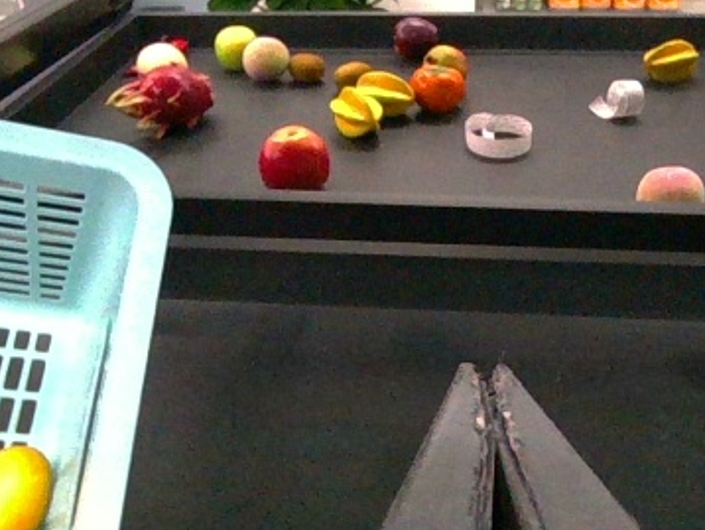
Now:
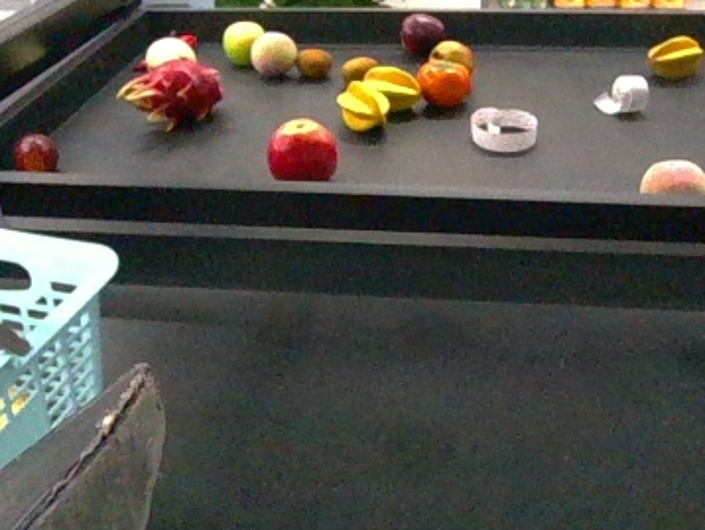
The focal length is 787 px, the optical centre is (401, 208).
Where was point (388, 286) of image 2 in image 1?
[382, 297]
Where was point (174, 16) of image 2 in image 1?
[165, 21]
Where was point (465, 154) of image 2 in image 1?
[460, 161]
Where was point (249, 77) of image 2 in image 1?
[241, 83]
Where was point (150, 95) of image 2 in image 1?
[140, 102]
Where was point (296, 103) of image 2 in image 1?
[288, 109]
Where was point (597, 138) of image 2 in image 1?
[593, 144]
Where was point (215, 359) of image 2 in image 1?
[205, 373]
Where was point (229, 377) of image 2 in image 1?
[219, 392]
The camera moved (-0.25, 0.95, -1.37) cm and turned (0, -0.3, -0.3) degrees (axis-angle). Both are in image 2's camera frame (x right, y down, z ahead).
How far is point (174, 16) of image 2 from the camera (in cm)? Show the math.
Same point in image 1: (165, 21)
Lens distortion: small
Corrected for the turn = (165, 21) rotated by (0, 0.3, 0.3) degrees = (170, 20)
Disparity in x = 170 - 174 = -4 px, too small to triangulate
Depth ~ 158.4 cm
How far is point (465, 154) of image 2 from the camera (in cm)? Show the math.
Same point in image 1: (460, 161)
Lens distortion: small
Corrected for the turn = (460, 161) rotated by (0, 0.3, 0.3) degrees = (464, 161)
Disparity in y = 161 - 154 = 7 px, too small to triangulate
Depth ~ 113.2 cm
